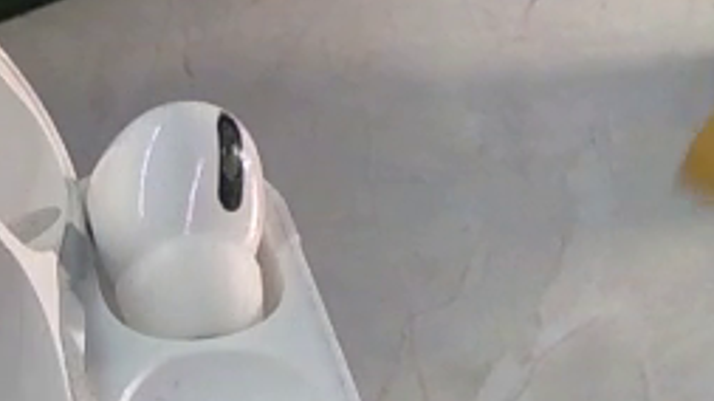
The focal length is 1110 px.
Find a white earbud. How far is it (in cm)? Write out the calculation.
Pixel: (179, 179)
Opposite edges: (92, 225), (264, 216)
Span in the image = √((264 − 92)² + (225 − 216)²) = 172 px
Real span ≈ 1.4 cm
Depth = focal length × real span / span in the image = 1110 × 1.4 / 172 = 9.0 cm
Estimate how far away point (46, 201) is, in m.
0.095
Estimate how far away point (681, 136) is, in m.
0.396
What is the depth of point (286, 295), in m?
0.090
